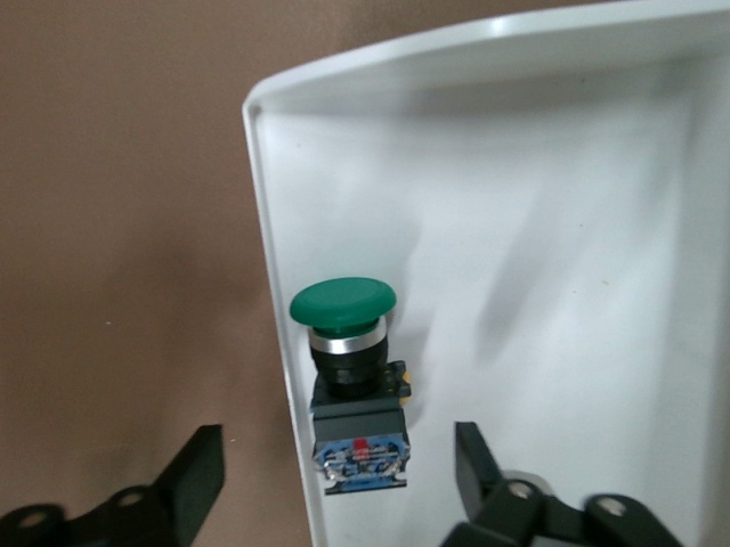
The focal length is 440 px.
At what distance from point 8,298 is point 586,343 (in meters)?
0.328

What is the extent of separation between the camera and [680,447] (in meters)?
0.197

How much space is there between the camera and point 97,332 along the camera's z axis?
0.905 feet

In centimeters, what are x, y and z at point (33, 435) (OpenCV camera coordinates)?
(-22.6, 10.9, 29.6)

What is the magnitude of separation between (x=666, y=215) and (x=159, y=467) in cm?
33.3

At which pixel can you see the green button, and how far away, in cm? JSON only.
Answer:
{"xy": [348, 382], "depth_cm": 17.3}

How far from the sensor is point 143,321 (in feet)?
0.900

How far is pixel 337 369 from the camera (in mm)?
171

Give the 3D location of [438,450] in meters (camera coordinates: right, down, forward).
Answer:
(0.036, 0.089, 0.222)

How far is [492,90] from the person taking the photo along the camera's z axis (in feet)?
0.523

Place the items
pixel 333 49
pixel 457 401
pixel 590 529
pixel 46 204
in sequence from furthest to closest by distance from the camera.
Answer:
pixel 46 204 → pixel 333 49 → pixel 457 401 → pixel 590 529

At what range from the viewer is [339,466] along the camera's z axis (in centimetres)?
17.5

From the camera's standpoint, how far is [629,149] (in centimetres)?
16.9

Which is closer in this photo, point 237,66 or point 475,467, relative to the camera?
point 475,467

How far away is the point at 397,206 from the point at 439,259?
2.9cm

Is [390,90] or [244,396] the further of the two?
[244,396]

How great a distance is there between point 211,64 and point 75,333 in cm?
18.5

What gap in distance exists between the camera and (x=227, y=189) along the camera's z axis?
252 millimetres
